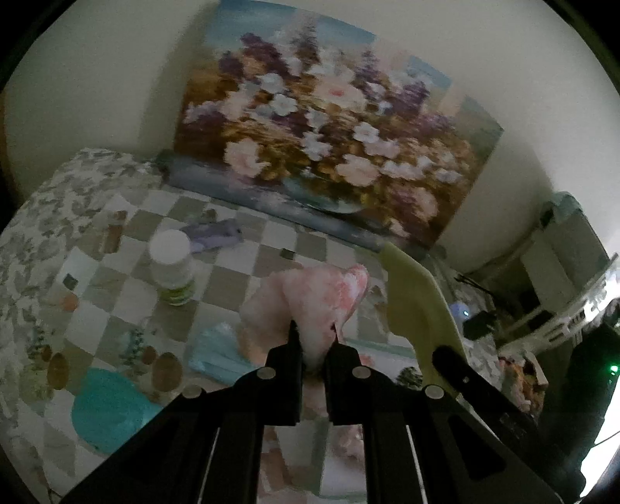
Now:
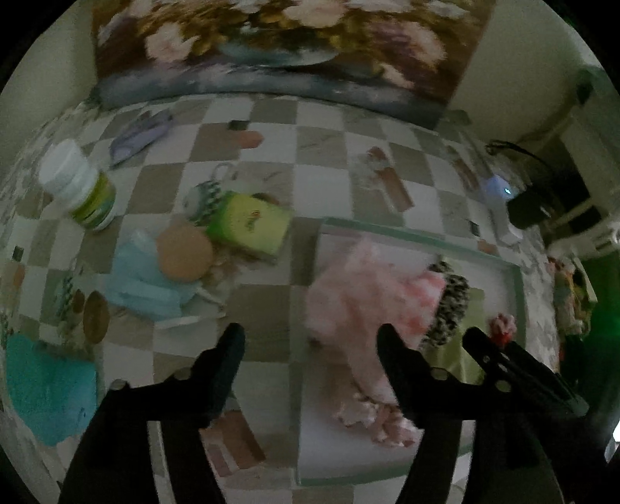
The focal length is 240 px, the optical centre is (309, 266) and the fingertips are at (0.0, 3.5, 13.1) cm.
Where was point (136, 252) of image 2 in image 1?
[220, 336]
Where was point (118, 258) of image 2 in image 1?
[203, 336]
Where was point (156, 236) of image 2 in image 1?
[234, 328]
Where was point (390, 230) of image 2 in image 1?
[379, 346]
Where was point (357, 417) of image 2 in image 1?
[356, 449]
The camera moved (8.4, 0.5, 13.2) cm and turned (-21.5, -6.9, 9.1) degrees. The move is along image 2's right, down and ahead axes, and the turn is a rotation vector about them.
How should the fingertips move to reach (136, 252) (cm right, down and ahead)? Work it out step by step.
In image 1: (220, 336)
Lens distortion: too large to triangulate
Estimated depth ≈ 17.3 cm
Right of the camera ≈ -15.5 cm
Down from the camera ≈ -1.3 cm
From the fingertips = (right, down, depth) − fingertips = (-15.5, -1.3, 17.3) − (0.0, 3.5, 13.1) = (-15.5, -4.8, 4.2) cm
If I closed now, would that point be between the fingertips? no
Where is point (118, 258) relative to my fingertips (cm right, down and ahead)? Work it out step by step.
In image 1: (203, 336)
Lens distortion: too large to triangulate
Estimated depth ≈ 16.9 cm
Right of the camera ≈ -17.6 cm
Down from the camera ≈ -0.7 cm
From the fingertips = (right, down, depth) − fingertips = (-17.6, -0.7, 16.9) − (0.0, 3.5, 13.1) = (-17.6, -4.2, 3.8) cm
If I closed now, would that point be between the fingertips? no
